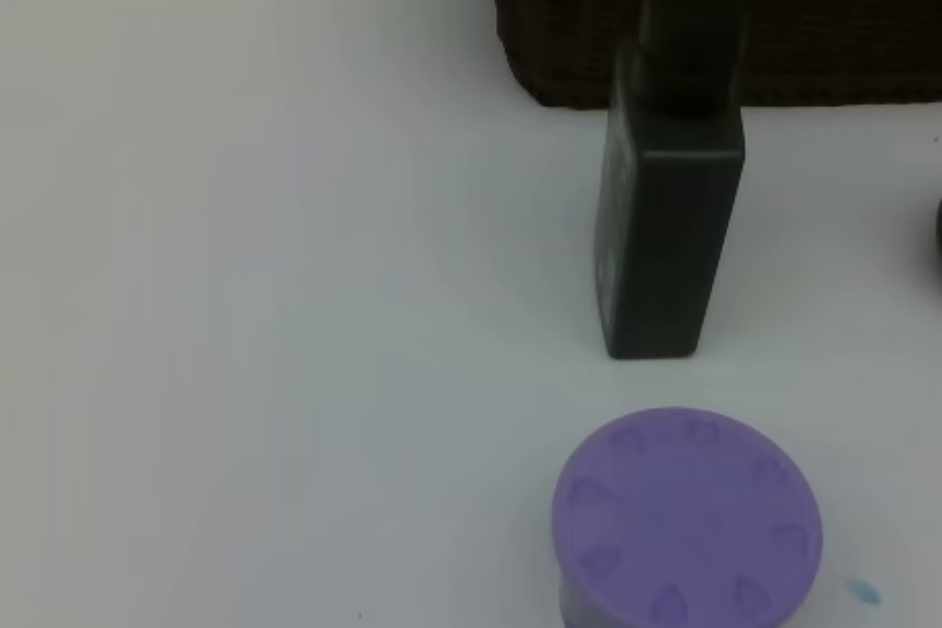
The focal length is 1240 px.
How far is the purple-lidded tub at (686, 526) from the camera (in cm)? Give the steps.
Physical span ~ 7.4 cm
Edge pixels: (557, 488), (804, 599)
Apparent span = sqrt((804 - 557)**2 + (599 - 488)**2) = 271 px
Distance = focal length * physical span / apparent span = 1240 * 7.4 / 271 = 33.9 cm
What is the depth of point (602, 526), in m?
0.351
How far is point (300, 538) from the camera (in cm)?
40.4
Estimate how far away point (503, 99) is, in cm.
53.1
